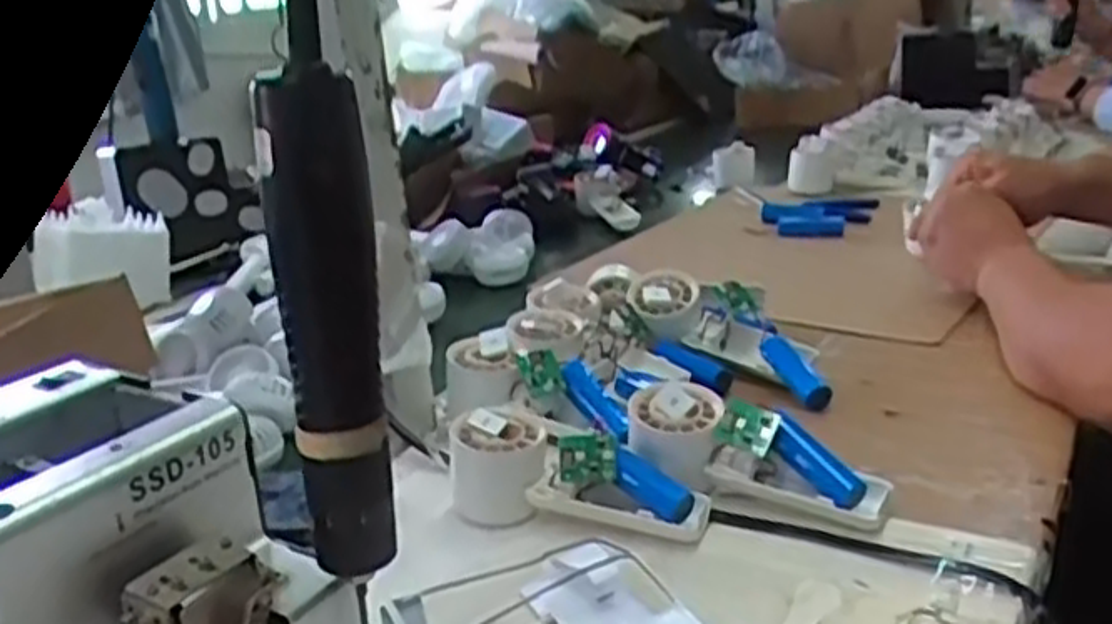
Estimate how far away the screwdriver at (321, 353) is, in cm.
40.0
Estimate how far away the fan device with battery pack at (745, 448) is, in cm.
61.8
